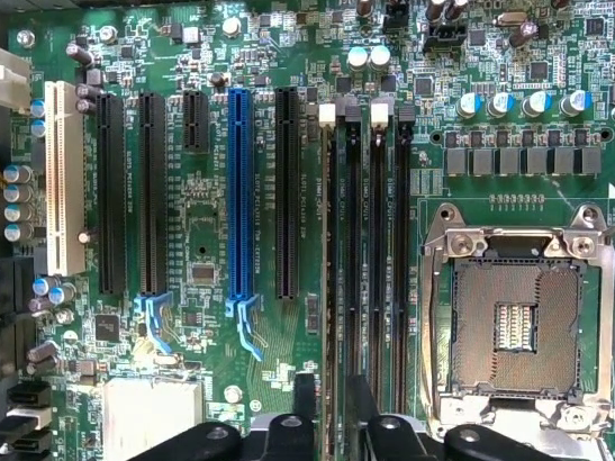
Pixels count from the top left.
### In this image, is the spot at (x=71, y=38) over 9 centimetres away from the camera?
yes

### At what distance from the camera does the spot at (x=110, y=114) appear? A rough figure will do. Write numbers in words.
nineteen centimetres

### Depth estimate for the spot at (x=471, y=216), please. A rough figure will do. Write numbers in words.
nineteen centimetres

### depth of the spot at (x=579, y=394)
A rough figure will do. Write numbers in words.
nineteen centimetres

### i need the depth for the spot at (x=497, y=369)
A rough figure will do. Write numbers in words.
nineteen centimetres

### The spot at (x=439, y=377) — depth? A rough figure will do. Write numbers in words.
nineteen centimetres

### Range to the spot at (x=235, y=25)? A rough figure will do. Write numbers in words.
nineteen centimetres

